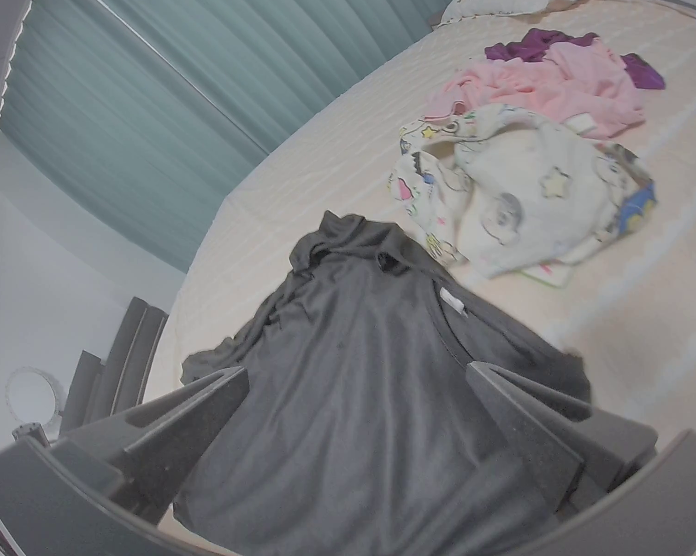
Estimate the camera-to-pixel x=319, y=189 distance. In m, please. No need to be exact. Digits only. 0.48
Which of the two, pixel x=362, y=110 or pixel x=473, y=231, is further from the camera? pixel x=362, y=110
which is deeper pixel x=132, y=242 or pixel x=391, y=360 pixel x=132, y=242
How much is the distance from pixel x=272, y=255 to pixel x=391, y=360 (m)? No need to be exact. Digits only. 0.35
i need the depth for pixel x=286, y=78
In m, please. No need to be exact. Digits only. 1.09
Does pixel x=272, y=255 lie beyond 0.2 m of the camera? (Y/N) Y.
